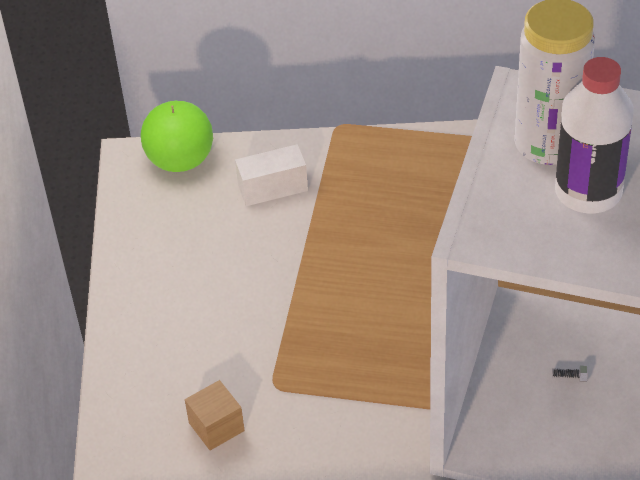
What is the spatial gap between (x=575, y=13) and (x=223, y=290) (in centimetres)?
59.8

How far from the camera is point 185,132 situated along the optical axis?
73.91 inches

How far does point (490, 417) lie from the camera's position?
166.5 cm

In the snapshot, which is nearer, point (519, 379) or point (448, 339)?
point (448, 339)

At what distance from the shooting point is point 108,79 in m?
3.156

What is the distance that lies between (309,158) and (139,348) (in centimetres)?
32.7

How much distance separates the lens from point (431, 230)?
6.072 feet

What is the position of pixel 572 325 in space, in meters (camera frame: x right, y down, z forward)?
(0.265, 0.090, 1.737)

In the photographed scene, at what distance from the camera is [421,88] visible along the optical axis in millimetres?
2278

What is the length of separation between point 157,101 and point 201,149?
1.343 ft

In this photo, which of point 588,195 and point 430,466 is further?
point 430,466

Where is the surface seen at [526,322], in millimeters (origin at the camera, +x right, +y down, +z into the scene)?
(217, 87, 1742)

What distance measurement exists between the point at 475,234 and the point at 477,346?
1.057ft

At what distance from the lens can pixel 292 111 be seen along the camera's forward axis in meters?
2.304

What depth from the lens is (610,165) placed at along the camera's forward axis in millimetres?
1373

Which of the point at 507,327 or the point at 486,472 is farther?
the point at 507,327

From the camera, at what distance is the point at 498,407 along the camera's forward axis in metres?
1.672

